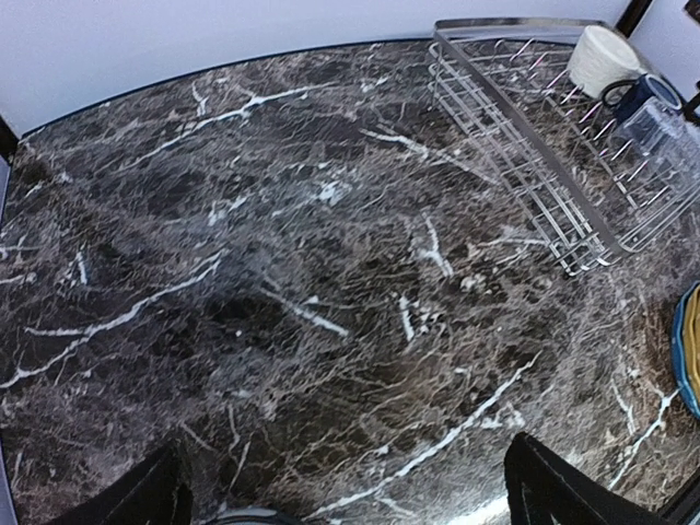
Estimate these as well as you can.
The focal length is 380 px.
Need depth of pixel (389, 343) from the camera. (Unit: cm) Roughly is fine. 31 cm
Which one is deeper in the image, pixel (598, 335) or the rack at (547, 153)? pixel (598, 335)
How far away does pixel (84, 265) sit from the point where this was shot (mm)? 318 mm
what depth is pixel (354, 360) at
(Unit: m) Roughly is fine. 0.30 m
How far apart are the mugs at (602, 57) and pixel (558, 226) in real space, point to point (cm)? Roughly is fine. 28 cm
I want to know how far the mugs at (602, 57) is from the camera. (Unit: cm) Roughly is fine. 39 cm
